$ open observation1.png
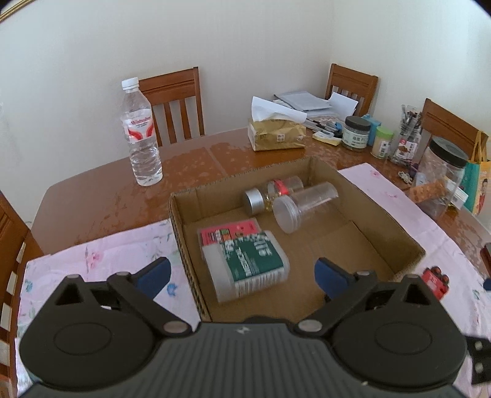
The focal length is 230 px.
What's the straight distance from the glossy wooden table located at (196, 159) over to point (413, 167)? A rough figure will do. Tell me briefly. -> Roughly 54 cm in a straight line.
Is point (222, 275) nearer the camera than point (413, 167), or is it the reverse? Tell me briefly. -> Point (222, 275) is the nearer one.
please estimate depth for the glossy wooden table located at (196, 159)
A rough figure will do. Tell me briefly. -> Estimated at 52 cm.
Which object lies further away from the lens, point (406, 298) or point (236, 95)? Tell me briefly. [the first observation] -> Point (236, 95), it's more distant.
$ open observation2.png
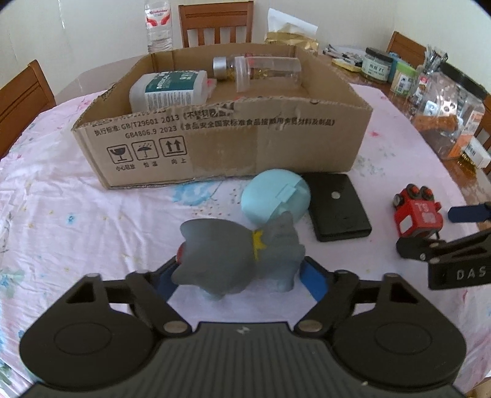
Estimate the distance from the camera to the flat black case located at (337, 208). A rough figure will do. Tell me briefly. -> Somewhere near 18 cm.
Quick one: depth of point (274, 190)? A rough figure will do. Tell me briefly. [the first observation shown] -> It's roughly 33 cm from the lens.
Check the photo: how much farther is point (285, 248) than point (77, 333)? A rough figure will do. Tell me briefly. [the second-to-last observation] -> The gap is 25 cm.
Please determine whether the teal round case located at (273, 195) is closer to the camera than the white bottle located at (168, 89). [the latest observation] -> Yes.
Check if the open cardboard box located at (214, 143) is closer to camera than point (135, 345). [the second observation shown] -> No.
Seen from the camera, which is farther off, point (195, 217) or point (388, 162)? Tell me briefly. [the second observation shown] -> Looks like point (388, 162).
